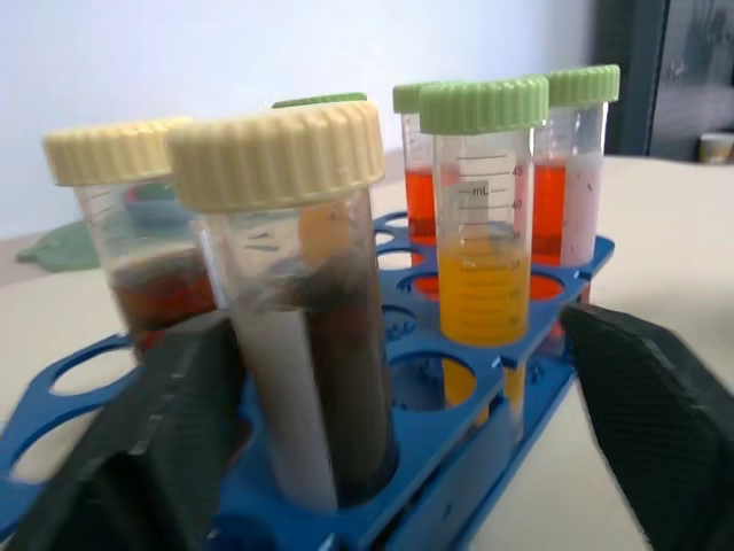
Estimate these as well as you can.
[INFO] sensor-to-orange tube at (482, 251) distance: 13 cm
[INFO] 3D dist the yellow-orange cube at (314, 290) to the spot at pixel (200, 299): Not in view
[INFO] distance camera to the spot at pixel (445, 333): 15 cm
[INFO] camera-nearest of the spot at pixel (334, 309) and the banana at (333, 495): Not found
